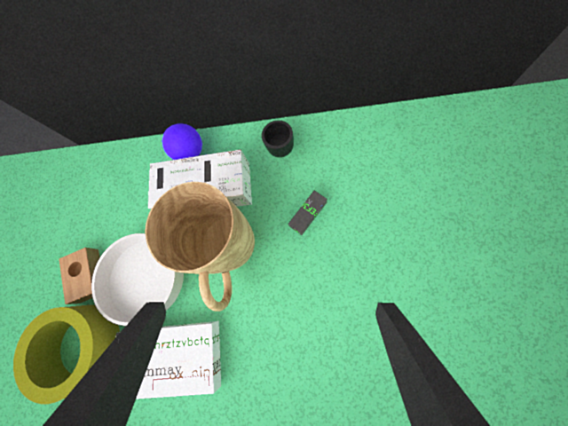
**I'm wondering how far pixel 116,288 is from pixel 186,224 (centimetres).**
about 15.3 cm

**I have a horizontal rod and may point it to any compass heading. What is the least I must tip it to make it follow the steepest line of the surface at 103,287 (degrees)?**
about 84 degrees

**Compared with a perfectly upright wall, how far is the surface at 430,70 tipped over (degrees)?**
about 0 degrees

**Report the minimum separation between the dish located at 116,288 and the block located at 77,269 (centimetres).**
about 0.5 cm

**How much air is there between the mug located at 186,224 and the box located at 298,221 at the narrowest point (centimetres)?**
about 4.9 cm

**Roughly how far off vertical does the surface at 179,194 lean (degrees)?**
about 0 degrees

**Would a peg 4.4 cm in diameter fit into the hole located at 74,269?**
no

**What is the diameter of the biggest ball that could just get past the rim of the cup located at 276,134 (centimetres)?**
about 3.8 cm

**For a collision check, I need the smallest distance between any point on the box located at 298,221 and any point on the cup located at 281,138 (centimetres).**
about 7.3 cm

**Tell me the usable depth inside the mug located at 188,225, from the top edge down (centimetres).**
about 11.9 cm

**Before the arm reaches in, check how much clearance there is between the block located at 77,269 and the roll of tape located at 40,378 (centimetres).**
about 0.5 cm

